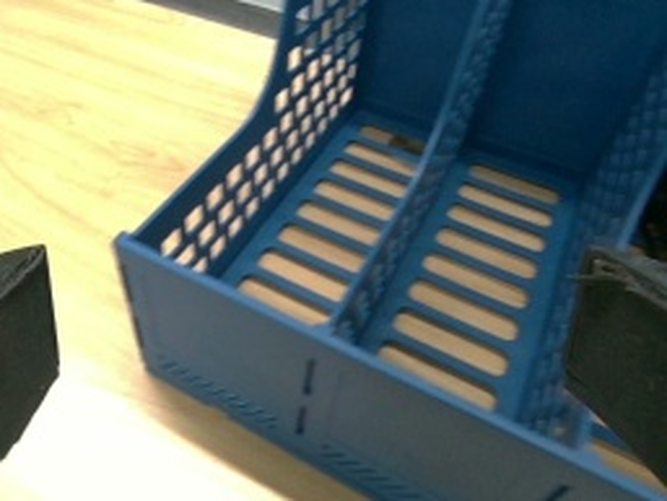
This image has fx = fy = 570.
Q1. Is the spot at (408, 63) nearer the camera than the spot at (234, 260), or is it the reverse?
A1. the spot at (234, 260)

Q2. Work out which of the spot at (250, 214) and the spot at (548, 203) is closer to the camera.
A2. the spot at (250, 214)

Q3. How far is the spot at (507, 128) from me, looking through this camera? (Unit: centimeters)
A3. 38.5 centimetres

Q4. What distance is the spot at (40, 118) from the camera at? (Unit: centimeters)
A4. 38.9 centimetres

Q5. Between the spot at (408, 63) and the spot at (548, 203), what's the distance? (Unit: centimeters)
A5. 12.7 centimetres

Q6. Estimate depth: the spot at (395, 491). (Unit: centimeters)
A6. 23.2 centimetres

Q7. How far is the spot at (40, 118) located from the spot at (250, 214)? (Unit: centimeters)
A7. 20.1 centimetres

